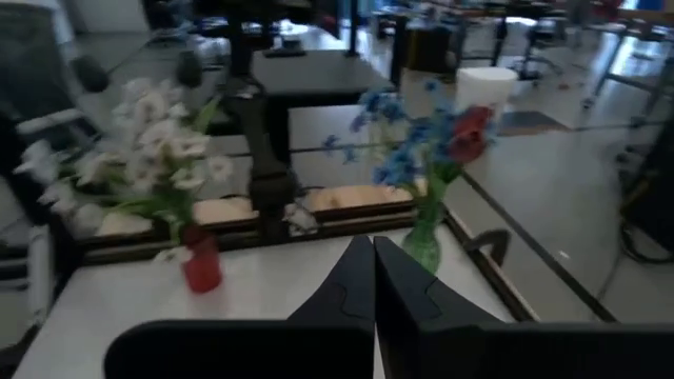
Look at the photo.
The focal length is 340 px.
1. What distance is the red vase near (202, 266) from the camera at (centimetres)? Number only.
54.6
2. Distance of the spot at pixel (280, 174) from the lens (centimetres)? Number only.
63.5
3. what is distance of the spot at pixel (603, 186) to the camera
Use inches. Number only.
96.6
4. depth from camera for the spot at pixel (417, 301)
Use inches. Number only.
2.6
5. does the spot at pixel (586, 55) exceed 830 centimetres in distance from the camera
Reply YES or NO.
NO
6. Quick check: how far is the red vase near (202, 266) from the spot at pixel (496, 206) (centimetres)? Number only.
210.6
